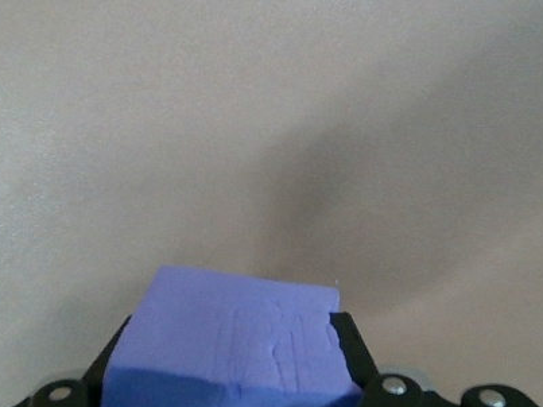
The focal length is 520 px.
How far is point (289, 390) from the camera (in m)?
0.117
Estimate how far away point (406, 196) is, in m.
0.232
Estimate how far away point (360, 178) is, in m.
0.231
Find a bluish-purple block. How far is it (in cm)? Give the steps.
Position in the image: (227, 369)
Edge pixels: (109, 365), (344, 365)
Size in pixels = 344 - 109 = 235 px
Actual size ≈ 5.6 cm
Depth = focal length · actual size / size in pixels = 520 · 5.6 / 235 = 12.4 cm
